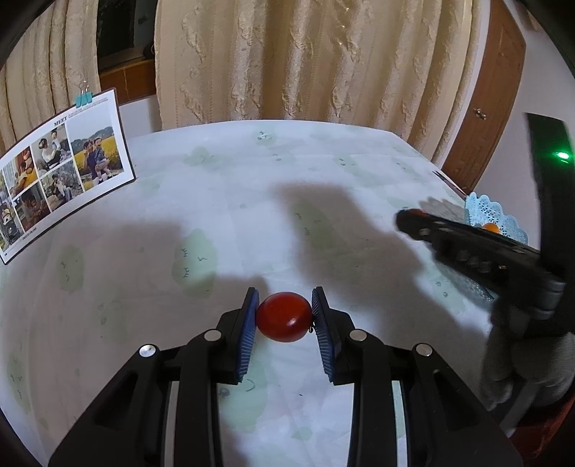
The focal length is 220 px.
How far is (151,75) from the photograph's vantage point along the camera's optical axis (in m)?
0.400

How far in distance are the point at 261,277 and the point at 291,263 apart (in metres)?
0.031

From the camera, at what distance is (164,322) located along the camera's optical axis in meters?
0.143

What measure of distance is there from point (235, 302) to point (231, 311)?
73 millimetres

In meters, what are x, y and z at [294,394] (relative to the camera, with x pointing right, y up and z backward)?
(0.007, -0.106, -0.122)

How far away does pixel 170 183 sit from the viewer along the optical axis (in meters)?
0.254

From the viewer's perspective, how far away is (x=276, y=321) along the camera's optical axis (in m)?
0.099

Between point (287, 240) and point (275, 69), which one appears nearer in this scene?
point (287, 240)

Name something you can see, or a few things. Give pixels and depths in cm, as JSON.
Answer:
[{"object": "glossy red oval tomato", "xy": [283, 317], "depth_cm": 10.0}]

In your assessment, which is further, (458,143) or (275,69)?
(458,143)

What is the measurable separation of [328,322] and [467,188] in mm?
2445

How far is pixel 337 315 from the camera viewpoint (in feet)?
0.301

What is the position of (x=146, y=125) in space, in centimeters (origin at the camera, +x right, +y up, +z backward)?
(-41.4, 33.4, -50.3)

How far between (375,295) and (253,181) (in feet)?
0.633

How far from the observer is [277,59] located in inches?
17.74

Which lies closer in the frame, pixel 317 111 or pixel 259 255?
pixel 259 255

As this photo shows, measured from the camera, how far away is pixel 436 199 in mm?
308

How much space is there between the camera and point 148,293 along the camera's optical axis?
0.156 metres
